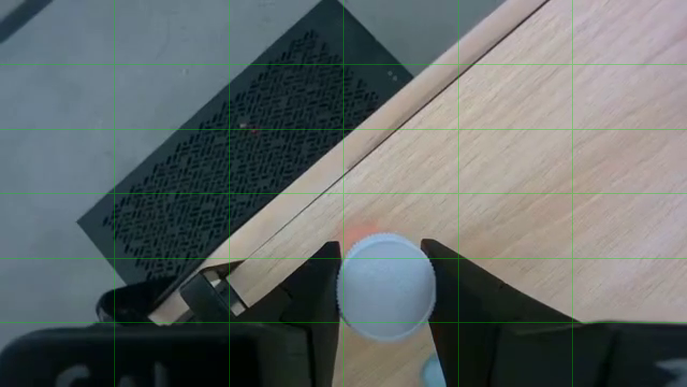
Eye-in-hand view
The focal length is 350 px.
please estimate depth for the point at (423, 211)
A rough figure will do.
0.15 m.

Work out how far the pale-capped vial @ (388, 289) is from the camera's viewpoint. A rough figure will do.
0.09 m.

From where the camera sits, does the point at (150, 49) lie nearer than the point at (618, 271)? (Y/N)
N.

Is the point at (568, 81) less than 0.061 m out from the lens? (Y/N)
N.

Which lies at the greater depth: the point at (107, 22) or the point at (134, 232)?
The point at (107, 22).

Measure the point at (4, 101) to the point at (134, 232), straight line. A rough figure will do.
0.98 m.

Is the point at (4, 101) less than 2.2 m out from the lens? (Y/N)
Y.

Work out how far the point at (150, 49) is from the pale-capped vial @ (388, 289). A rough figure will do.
1.25 m.

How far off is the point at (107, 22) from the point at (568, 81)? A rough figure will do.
1.36 m.

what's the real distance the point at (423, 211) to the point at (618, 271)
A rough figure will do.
0.08 m.

